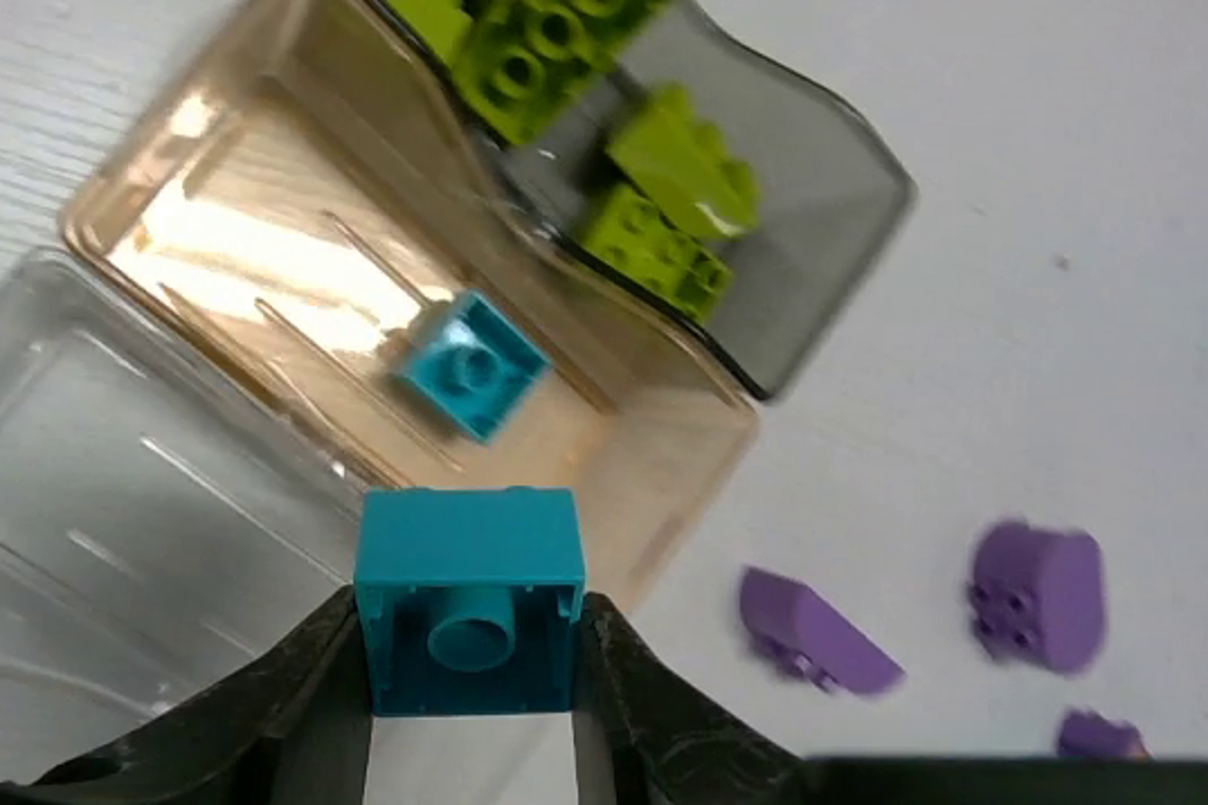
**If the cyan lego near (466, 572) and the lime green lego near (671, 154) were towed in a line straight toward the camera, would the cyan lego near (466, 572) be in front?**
yes

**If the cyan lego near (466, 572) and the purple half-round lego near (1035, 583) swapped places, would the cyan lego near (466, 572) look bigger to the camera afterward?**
no

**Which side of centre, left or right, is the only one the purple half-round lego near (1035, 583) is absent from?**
left

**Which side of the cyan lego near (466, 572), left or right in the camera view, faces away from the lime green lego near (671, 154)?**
left

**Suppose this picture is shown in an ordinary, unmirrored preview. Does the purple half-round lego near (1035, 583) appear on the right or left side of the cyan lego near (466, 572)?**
right

